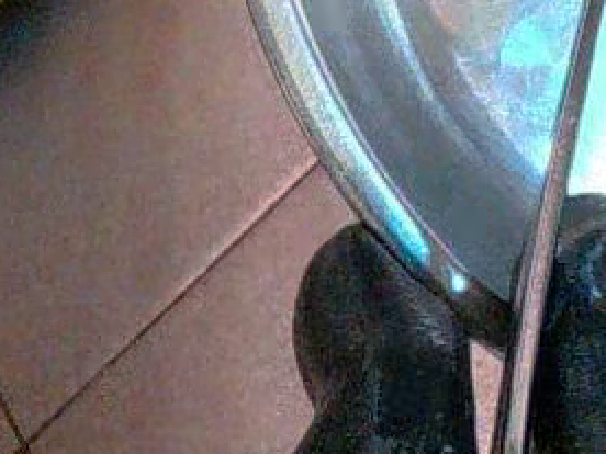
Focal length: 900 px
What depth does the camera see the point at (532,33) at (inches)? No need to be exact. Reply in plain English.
The point at (532,33) has a depth from the camera of 5 inches.
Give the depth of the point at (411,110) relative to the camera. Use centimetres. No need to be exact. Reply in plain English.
Seen from the camera, the point at (411,110) lies at a depth of 11 centimetres.
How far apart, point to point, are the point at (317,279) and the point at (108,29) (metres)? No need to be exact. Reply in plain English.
The distance of the point at (317,279) from the point at (108,29) is about 0.16 metres.
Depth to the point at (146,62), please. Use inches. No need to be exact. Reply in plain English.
The z-distance from the camera to the point at (146,62) is 9 inches.
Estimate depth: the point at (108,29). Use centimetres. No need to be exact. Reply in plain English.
The range from the camera to the point at (108,29) is 23 centimetres.
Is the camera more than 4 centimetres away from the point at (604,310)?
Yes
